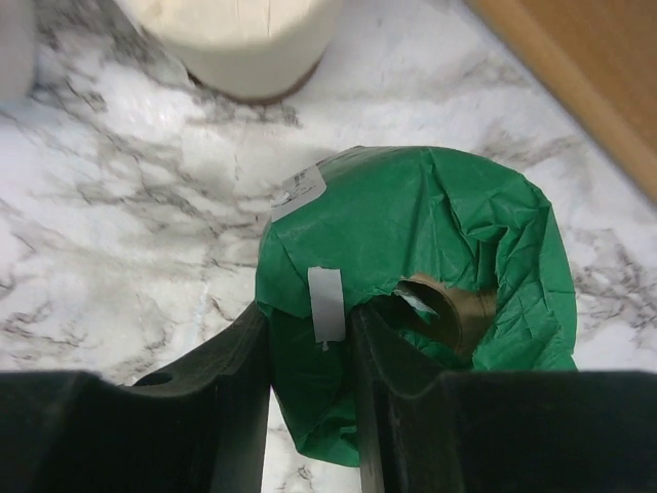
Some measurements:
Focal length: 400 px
the point at column 569, row 227 range from camera: 301mm.
nearer to lens (the point at column 498, row 189 / the point at column 425, row 118): The point at column 498, row 189.
Distance (the point at column 416, row 440, the point at column 171, row 157): 256mm.
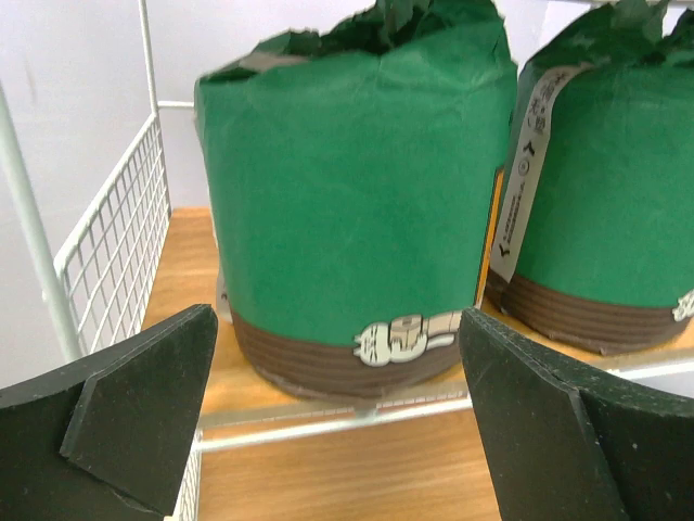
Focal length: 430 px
the point at column 200, row 251 range from camera: 256mm.
nearer to lens (the point at column 555, row 424 / the point at column 489, row 96): The point at column 555, row 424.
Distance (the point at column 200, row 251, the point at column 555, row 424): 223mm.
